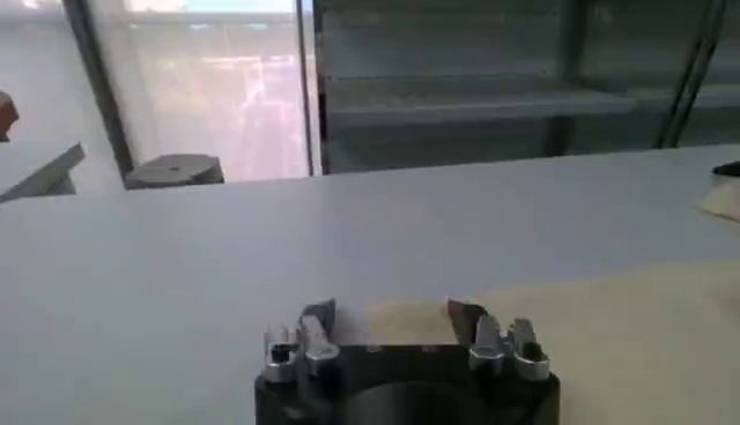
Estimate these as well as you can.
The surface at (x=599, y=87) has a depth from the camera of 121.0 centimetres.
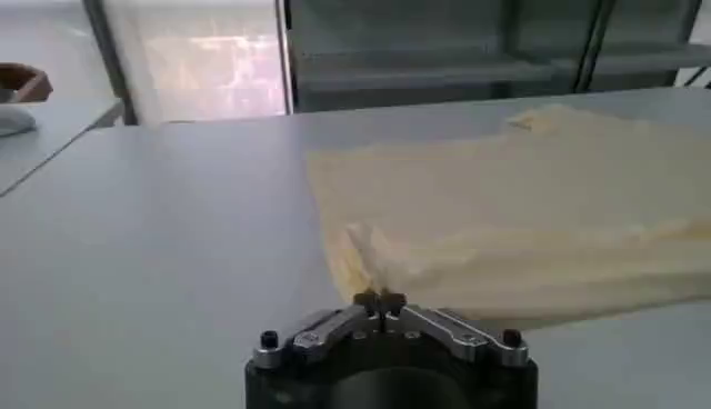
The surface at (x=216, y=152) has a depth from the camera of 48.8 centimetres.
